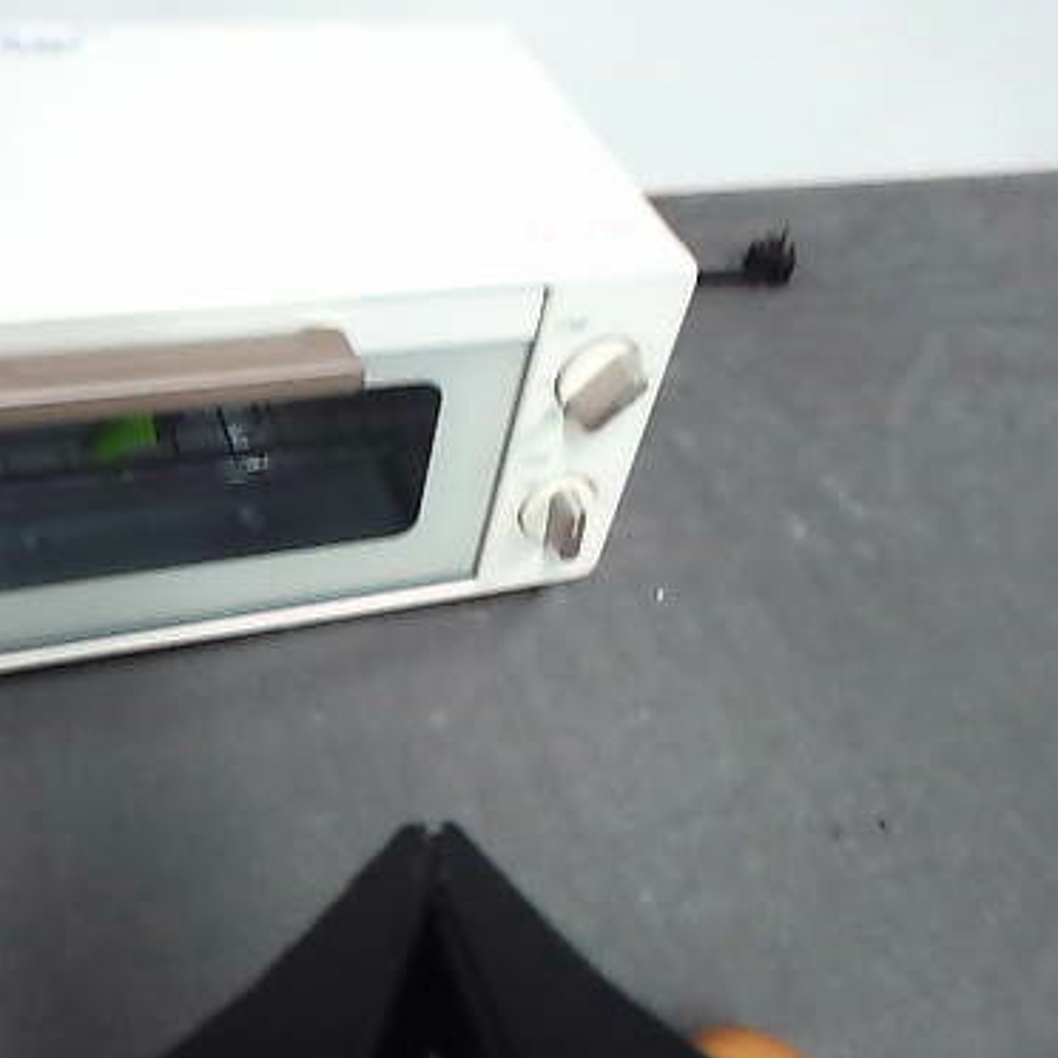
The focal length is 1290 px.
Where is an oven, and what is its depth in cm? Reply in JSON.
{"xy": [152, 206], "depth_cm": 46.6}
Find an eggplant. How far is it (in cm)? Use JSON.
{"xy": [126, 442], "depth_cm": 49.0}
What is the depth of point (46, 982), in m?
0.483
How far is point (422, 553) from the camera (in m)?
0.578
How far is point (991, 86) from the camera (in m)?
0.983
